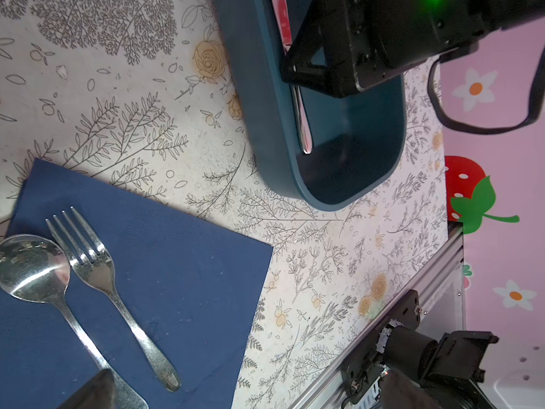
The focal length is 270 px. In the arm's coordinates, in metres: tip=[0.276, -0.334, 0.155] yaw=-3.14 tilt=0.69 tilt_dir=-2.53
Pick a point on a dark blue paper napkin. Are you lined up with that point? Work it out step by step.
Dark blue paper napkin: pixel (190, 268)
Going straight down, the gripper lands at: (144, 284)
Error right in the image ≈ 0.037 m
Error up in the image ≈ 0.007 m
Image right, in the arm's axes = (cos(yaw), sin(yaw)) = (cos(-3.14), sin(-3.14)) = (-1.000, -0.002)
Image up, in the arm's axes = (-sin(yaw), cos(yaw)) = (0.002, -1.000)
Move = error right × image right + error up × image up = 0.037 × (-1.000, -0.002) + 0.007 × (0.002, -1.000) = (-0.037, -0.007) m
New position = tip + move = (0.276, -0.334) + (-0.037, -0.007) = (0.239, -0.341) m
Distance to move = √((-0.037)² + (-0.007)²) = 0.038 m
Lined up (within 0.02 m)? 0.038 ≥ 0.02, so no
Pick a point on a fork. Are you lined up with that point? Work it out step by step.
Fork: pixel (93, 266)
Going straight down, the gripper lands at: (144, 284)
Error right in the image ≈ -0.034 m
Error up in the image ≈ 0.018 m
Image right, in the arm's axes = (cos(yaw), sin(yaw)) = (cos(-3.14), sin(-3.14)) = (-1.000, -0.002)
Image up, in the arm's axes = (-sin(yaw), cos(yaw)) = (0.002, -1.000)
Move = error right × image right + error up × image up = -0.034 × (-1.000, -0.002) + 0.018 × (0.002, -1.000) = (0.034, -0.018) m
New position = tip + move = (0.276, -0.334) + (0.034, -0.018) = (0.310, -0.352) m
Distance to move = √(0.034² + (-0.018)²) = 0.038 m
Lined up (within 0.02 m)? 0.038 ≥ 0.02, so no
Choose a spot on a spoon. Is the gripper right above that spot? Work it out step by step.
Spoon: pixel (29, 263)
Going straight down, the gripper lands at: (144, 284)
Error right in the image ≈ -0.068 m
Error up in the image ≈ 0.026 m
Image right, in the arm's axes = (cos(yaw), sin(yaw)) = (cos(-3.14), sin(-3.14)) = (-1.000, -0.002)
Image up, in the arm's axes = (-sin(yaw), cos(yaw)) = (0.002, -1.000)
Move = error right × image right + error up × image up = -0.068 × (-1.000, -0.002) + 0.026 × (0.002, -1.000) = (0.068, -0.026) m
New position = tip + move = (0.276, -0.334) + (0.068, -0.026) = (0.344, -0.360) m
Distance to move = √(0.068² + (-0.026)²) = 0.073 m
Lined up (within 0.02 m)? 0.073 ≥ 0.02, so no
